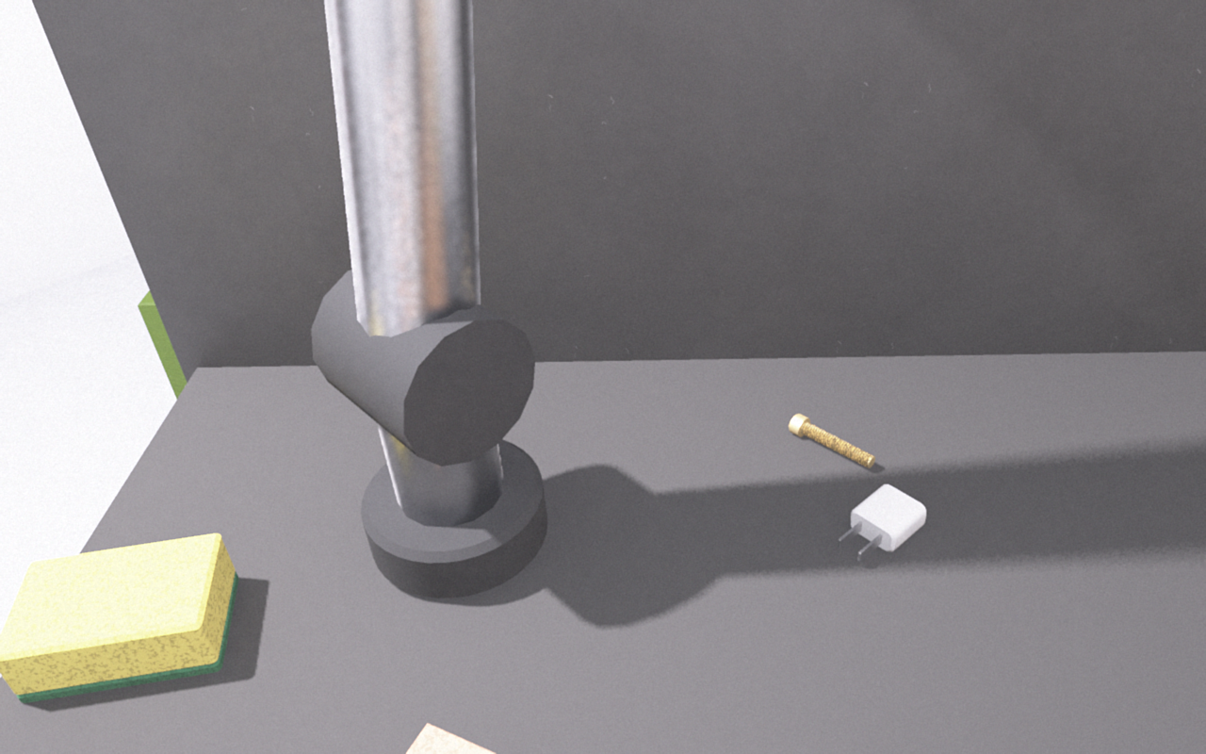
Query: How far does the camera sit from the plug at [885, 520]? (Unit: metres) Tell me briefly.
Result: About 0.51 m.
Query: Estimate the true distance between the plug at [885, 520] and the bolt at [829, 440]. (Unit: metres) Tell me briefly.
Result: Approximately 0.08 m.
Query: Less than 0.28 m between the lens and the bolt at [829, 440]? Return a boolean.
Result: false
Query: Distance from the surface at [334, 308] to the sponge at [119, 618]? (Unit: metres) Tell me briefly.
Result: approx 0.18 m
